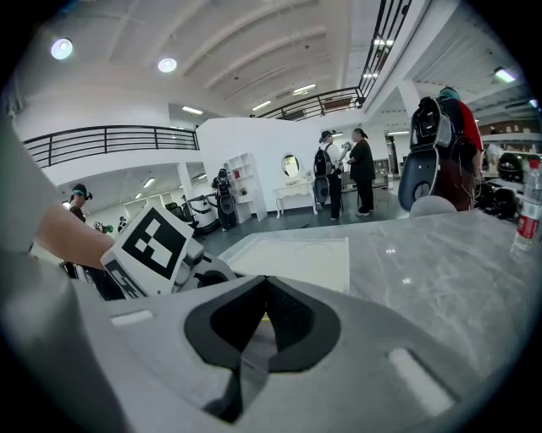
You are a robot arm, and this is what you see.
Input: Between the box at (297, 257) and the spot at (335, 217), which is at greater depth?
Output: I'd go with the spot at (335, 217).
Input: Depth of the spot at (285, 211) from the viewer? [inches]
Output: Looks like 137.9 in.
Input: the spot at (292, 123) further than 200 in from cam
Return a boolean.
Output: false
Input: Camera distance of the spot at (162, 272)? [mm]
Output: Close to 90 mm.
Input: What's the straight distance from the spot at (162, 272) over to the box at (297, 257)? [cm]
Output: That's roughly 22.3 cm.
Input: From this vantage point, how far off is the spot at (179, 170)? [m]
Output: Looks like 3.371 m.
